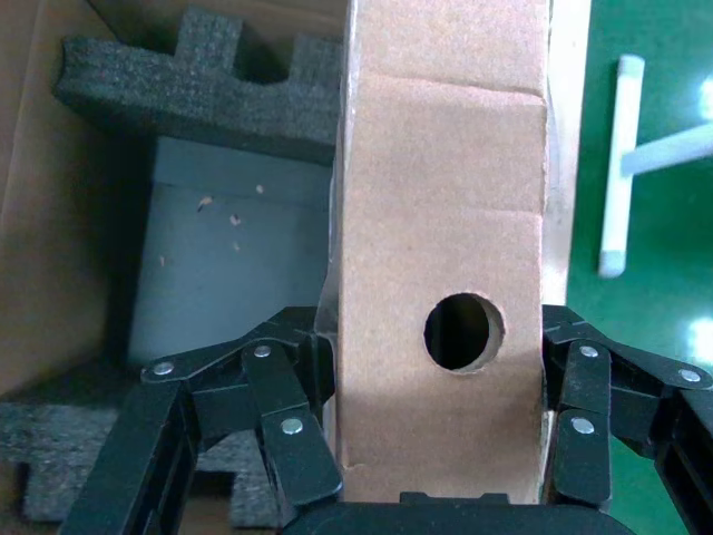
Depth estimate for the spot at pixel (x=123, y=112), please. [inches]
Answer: It's 15.3in away.
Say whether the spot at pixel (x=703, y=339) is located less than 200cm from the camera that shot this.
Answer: yep
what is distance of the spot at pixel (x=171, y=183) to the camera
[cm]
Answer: Close to 44.7cm.
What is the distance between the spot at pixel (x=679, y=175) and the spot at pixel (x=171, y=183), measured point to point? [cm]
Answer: Estimated: 129.7cm.
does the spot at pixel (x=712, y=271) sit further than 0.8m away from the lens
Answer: yep
